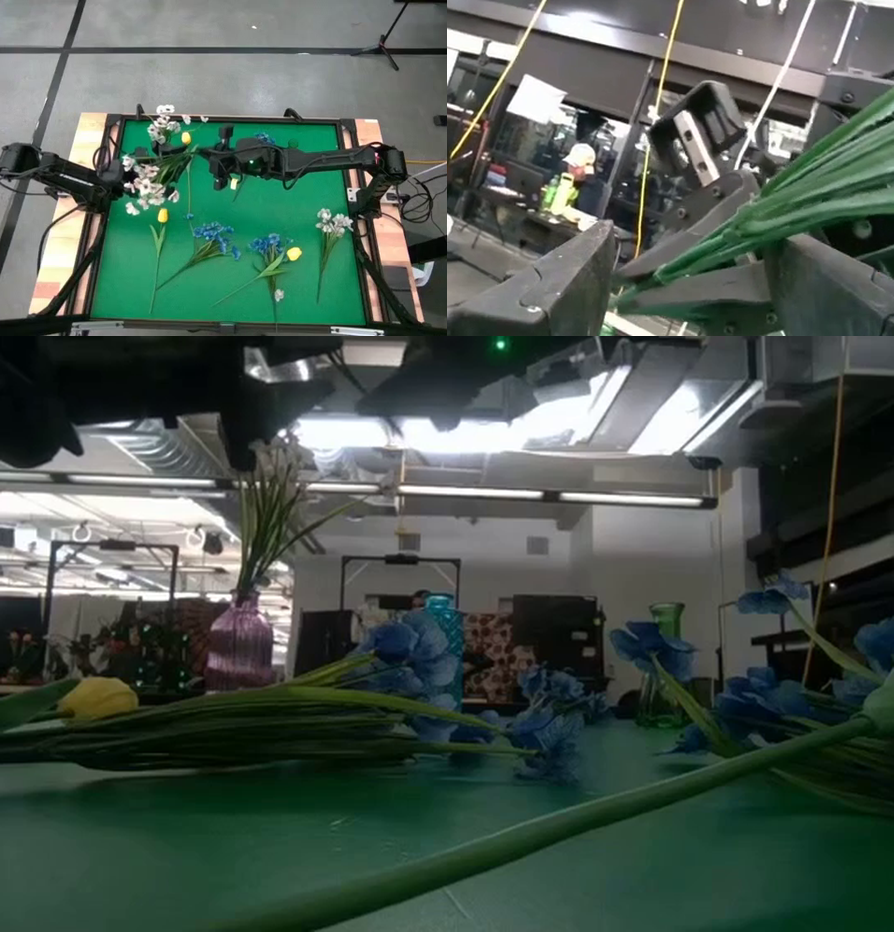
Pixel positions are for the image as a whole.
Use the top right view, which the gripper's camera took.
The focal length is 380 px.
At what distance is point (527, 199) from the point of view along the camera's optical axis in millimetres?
2230

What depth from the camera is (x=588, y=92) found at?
3531mm

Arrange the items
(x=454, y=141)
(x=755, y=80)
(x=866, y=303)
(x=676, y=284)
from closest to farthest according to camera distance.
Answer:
(x=866, y=303) < (x=676, y=284) < (x=454, y=141) < (x=755, y=80)

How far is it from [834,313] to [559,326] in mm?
49

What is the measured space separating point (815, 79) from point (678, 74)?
112.6 centimetres

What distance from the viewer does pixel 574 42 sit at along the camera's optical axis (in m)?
3.603

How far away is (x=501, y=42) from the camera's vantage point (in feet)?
12.180

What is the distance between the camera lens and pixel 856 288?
0.070 m

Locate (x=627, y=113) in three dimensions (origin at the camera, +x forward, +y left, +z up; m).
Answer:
(3.449, 0.399, 0.497)

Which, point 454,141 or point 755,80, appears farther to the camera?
point 755,80

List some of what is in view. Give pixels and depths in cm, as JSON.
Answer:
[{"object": "thin green flower stalks", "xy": [878, 186], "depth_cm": 8.3}]

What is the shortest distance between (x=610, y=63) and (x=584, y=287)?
3.633 metres

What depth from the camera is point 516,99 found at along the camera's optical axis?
3150mm

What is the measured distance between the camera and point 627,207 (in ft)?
10.963

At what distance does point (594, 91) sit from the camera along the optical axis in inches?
138.72

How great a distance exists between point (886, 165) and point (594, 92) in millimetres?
3594

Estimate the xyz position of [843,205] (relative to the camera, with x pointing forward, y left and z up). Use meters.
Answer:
(0.086, -0.039, -0.008)

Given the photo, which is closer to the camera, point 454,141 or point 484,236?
point 454,141
